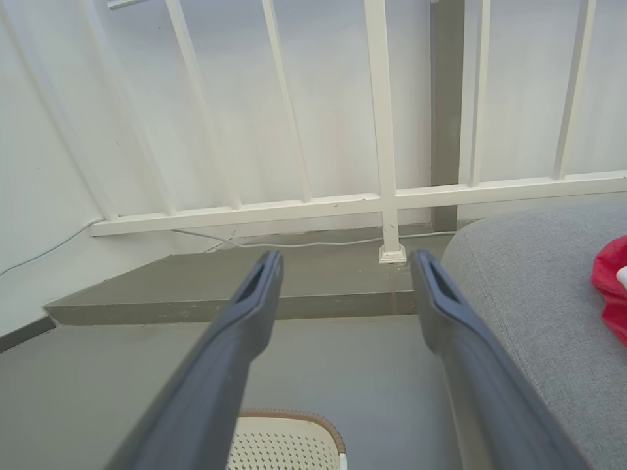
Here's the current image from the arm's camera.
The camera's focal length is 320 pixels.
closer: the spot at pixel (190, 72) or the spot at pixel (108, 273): The spot at pixel (190, 72)
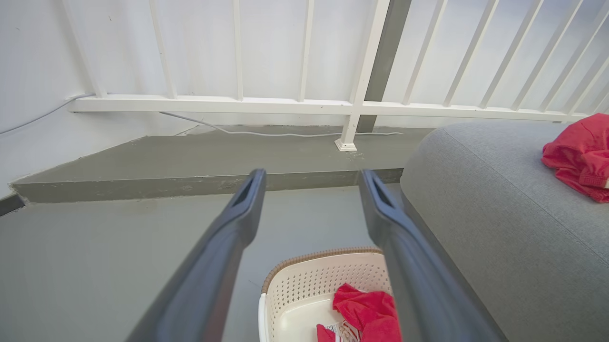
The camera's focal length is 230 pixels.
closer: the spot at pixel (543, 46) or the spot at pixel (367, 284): The spot at pixel (367, 284)
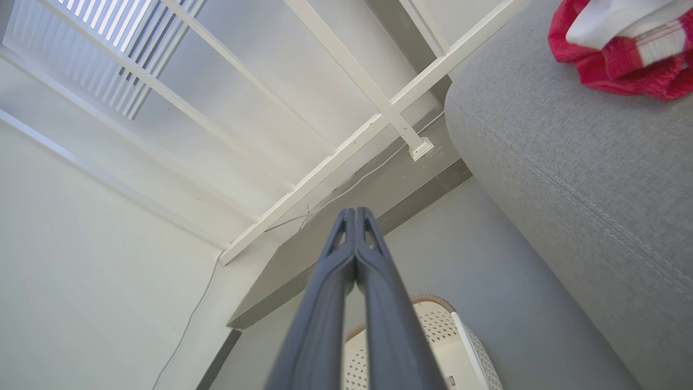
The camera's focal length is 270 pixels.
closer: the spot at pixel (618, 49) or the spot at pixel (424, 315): The spot at pixel (618, 49)
